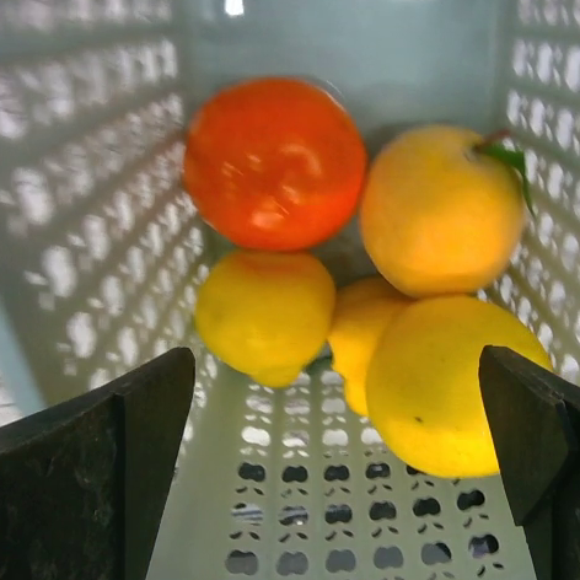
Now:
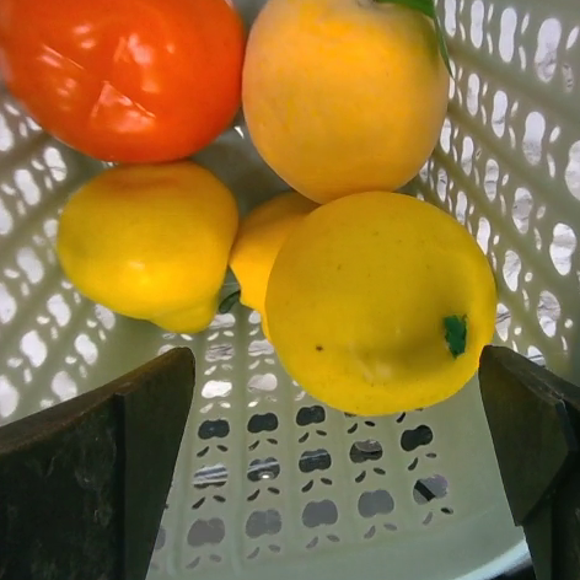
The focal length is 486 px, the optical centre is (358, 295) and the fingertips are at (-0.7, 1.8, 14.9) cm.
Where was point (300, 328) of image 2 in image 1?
[402, 403]
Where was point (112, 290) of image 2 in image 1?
[234, 349]
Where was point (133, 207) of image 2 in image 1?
[264, 284]
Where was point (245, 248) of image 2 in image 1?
[343, 326]
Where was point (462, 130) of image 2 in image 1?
[531, 252]
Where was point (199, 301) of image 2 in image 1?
[297, 364]
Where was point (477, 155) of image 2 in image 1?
[544, 276]
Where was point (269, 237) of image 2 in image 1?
[365, 320]
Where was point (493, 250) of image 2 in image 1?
[552, 350]
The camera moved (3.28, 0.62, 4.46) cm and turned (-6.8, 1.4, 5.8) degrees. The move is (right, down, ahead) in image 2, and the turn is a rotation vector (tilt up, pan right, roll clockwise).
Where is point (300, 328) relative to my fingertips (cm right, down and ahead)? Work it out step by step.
Same point in image 1: (402, 403)
Lens distortion: small
With the camera's turn undone = (402, 403) rotated by (6.8, -1.4, -5.8) degrees = (397, 339)
Disparity in x = 397 - 300 = 97 px
Pixels from centre = 397 - 358 = 39 px
Depth = (focal length * move right - pixels from centre * move ahead) / disparity = (486 * 3.28 - 39 * 4.46) / 97 = (1594.08 - 173.94) / 97 = 1420.14 / 97 = 14.6 cm
Right of the camera = (x - centre x) * depth / focal length = (300 - 358) * 14.6 / 486 = -1.7 cm
Down from the camera = (y - centre y) * depth / focal length = (328 - 295) * 14.6 / 486 = 1.0 cm
From the fingertips = (right, down, depth) - fingertips = (-1.7, 1.0, 14.6) - (-0.7, 1.8, 14.9) = (-1.0, -0.8, -0.3) cm
Would the fingertips close on that exact spot? yes
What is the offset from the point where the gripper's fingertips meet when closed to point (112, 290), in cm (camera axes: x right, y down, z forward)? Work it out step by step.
Same point in image 1: (234, 349)
Lens distortion: small
With the camera's turn undone = (234, 349) rotated by (6.8, -1.4, -5.8) degrees = (225, 304)
Disparity in x = 225 - 112 = 113 px
Pixels from centre = 225 - 358 = -133 px
Depth = (focal length * move right - pixels from centre * move ahead) / disparity = (486 * 3.28 - (-133) * 4.46) / 113 = (1594.08 - (-593.18)) / 113 = 2187.26 / 113 = 19.4 cm
Right of the camera = (x - centre x) * depth / focal length = (112 - 358) * 19.4 / 486 = -9.8 cm
Down from the camera = (y - centre y) * depth / focal length = (290 - 295) * 19.4 / 486 = -0.2 cm
From the fingertips = (right, down, depth) - fingertips = (-9.8, -0.2, 19.4) - (-0.7, 1.8, 14.9) = (-9.1, -2.0, 4.5) cm
Would the fingertips close on that exact spot? no
